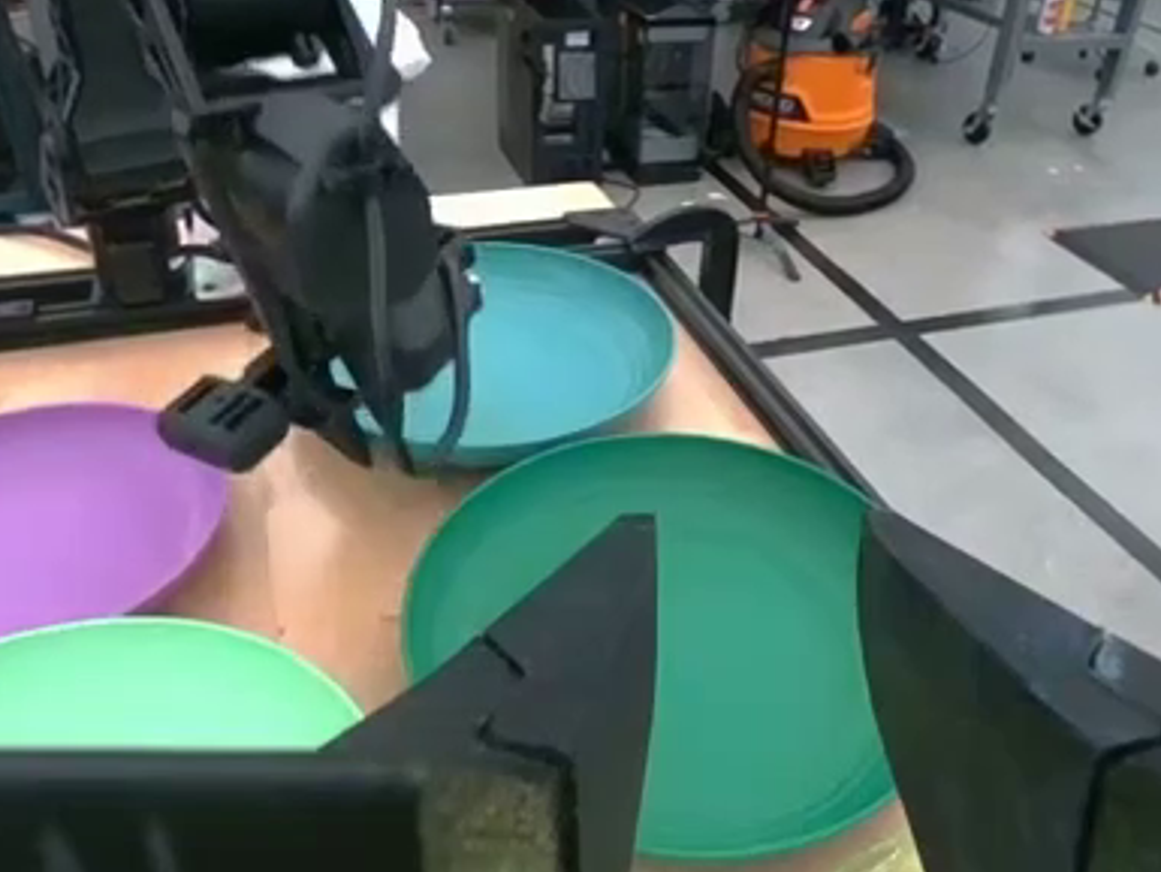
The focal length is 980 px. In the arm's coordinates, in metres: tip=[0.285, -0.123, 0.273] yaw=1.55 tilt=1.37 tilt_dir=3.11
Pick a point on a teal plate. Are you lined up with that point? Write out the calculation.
Teal plate: at (764, 743)
Going straight down, the gripper lands: below the picture
Gap right in the picture ≈ 0.048 m
Gap up in the picture ≈ 0.180 m
Picture right, in the arm's axes = (cos(yaw), sin(yaw)) = (cos(1.55), sin(1.55)) = (0.021, 1.000)
Picture up, in the arm's axes = (-sin(yaw), cos(yaw)) = (-1.000, 0.021)
Move = gap right × picture right + gap up × picture up = 0.048 × (0.021, 1.000) + 0.180 × (-1.000, 0.021) = (-0.179, 0.052) m
New position = tip + move = (0.285, -0.123) + (-0.179, 0.052) = (0.106, -0.071) m
Distance to move = √((-0.179)² + 0.052²) = 0.186 m
Lined up (within 0.02 m)? 0.186 ≥ 0.02, so no
